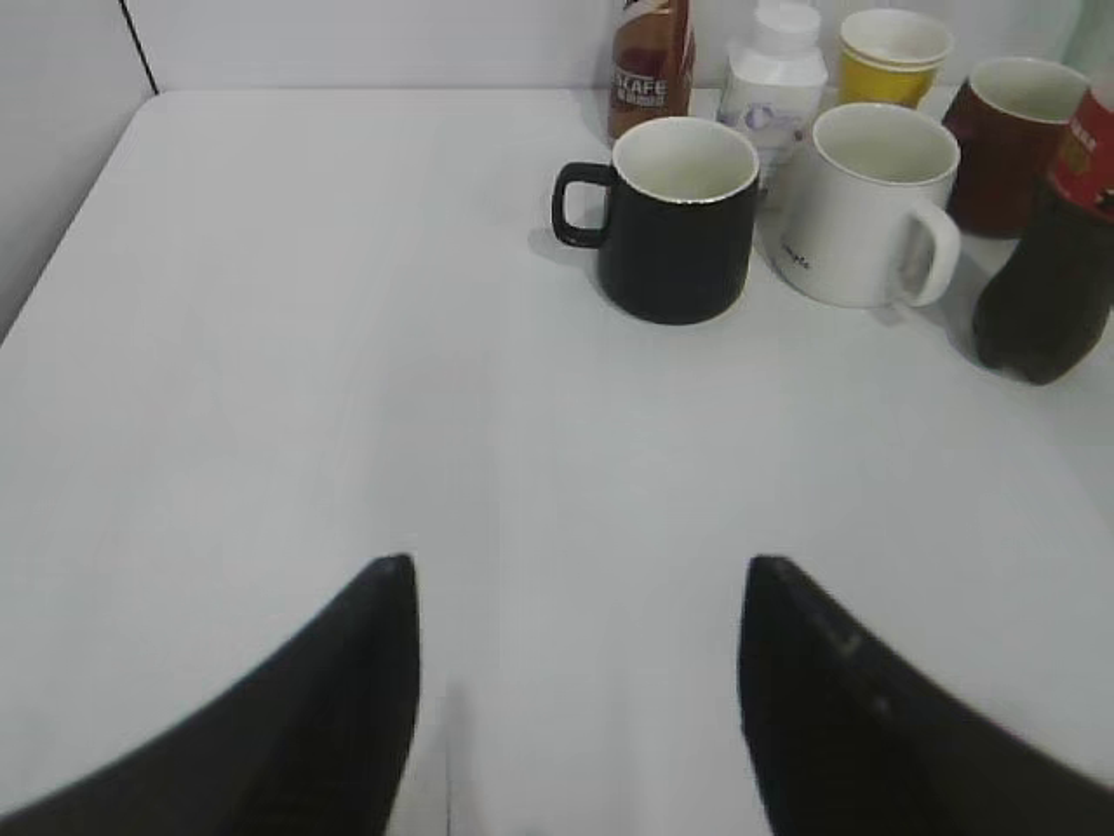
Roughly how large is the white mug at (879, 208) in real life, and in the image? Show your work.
Physical size ≈ 11.5 cm
Edges: (846, 306), (913, 111)
Size in pixels = √((913 − 846)² + (306 − 111)²) = 206 px
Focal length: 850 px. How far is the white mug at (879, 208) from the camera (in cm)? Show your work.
Distance from the camera = focal length × physical size ÷ size in pixels = 850 × 11.5 ÷ 206 = 47.5 cm
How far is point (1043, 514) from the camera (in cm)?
40.9
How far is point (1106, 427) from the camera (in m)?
0.446
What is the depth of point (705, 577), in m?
0.384
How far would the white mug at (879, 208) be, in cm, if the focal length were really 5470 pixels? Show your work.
Distance from the camera = focal length × physical size ÷ size in pixels = 5470 × 11.5 ÷ 206 = 305.4 cm
